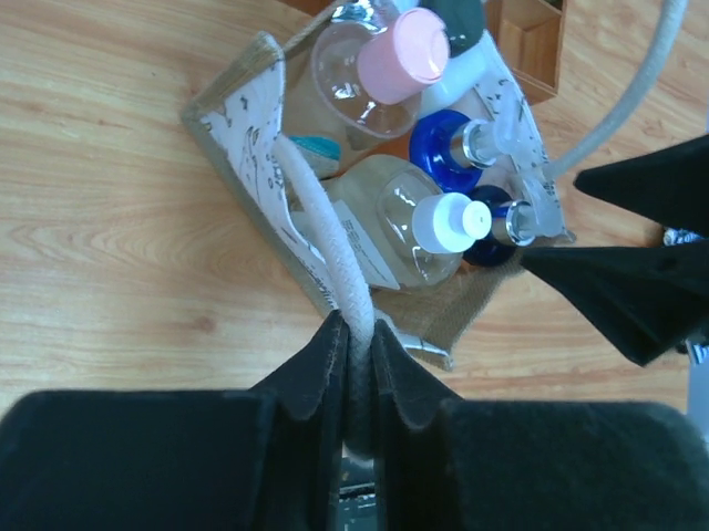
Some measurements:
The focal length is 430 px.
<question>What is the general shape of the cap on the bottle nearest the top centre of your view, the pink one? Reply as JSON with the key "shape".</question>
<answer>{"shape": "cylindrical"}</answer>
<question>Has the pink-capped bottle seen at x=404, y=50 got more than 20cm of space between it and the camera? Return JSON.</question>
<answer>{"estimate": false}</answer>
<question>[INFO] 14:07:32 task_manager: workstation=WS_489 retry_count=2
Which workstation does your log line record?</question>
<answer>The log line records workstation WS_489.</answer>
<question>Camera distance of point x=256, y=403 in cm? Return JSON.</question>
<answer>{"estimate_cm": 3.8}</answer>
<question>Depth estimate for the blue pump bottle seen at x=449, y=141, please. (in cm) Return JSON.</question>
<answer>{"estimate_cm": 25.6}</answer>
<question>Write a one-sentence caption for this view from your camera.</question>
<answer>A robot gripper holds the rope handle of a fabric bag filled with assorted bottles on a wood-grain surface.</answer>
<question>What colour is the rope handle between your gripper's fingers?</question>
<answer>White or off-white</answer>
